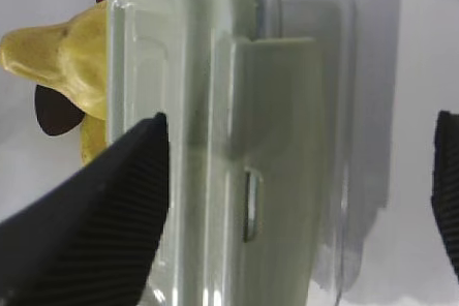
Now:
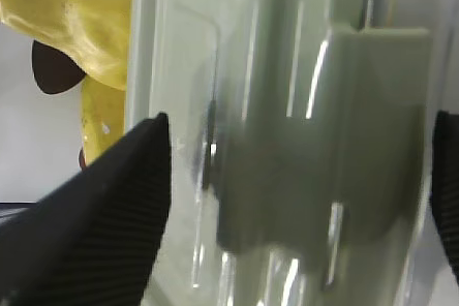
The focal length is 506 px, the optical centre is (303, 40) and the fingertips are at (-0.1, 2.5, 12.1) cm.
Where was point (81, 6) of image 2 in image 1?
[71, 50]
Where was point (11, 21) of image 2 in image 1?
[13, 67]
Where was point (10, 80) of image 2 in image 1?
[17, 125]
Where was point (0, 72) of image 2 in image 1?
[7, 119]
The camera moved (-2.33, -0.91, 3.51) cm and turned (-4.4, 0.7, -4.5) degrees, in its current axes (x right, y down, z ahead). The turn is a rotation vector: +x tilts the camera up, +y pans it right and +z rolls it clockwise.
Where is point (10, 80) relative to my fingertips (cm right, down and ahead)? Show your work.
In image 1: (17, 125)
Lens distortion: small
Corrected for the turn = (17, 125) rotated by (4.4, -0.7, 4.5) degrees = (7, 63)
Shift in y = 63 - 80 = -17 px
Pixels from centre = 63 - 40 = 23 px
Depth = (focal length · move down - pixels from centre · move ahead) / shift = (506 · (-0.91) - 23 · 3.51) / (-17) = (-460.46 - 80.73) / (-17) = -541.19 / (-17) = 31.8 cm
Right of the camera ≈ -18.2 cm
Down from the camera ≈ 2.5 cm
Offset = (right, down, depth) - fingertips = (-18.2, 2.5, 31.8) - (-0.1, 2.5, 12.1) = (-18.1, 0.0, 19.7) cm
Would closing now pinch that exact spot? no
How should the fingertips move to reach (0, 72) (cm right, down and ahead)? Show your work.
In image 1: (7, 119)
Lens distortion: small
Corrected for the turn = (7, 119) rotated by (4.4, -0.7, 4.5) degrees = (-3, 56)
Shift in y = 56 - 72 = -16 px
Pixels from centre = 56 - 40 = 16 px
Depth = (focal length · move down - pixels from centre · move ahead) / shift = (506 · (-0.91) - 16 · 3.51) / (-16) = (-460.46 - 56.16) / (-16) = -516.62 / (-16) = 32.3 cm
Right of the camera ≈ -19.1 cm
Down from the camera ≈ 2.1 cm
Offset = (right, down, depth) - fingertips = (-19.1, 2.1, 32.3) - (-0.1, 2.5, 12.1) = (-19.0, -0.4, 20.2) cm
Would closing now pinch that exact spot? no
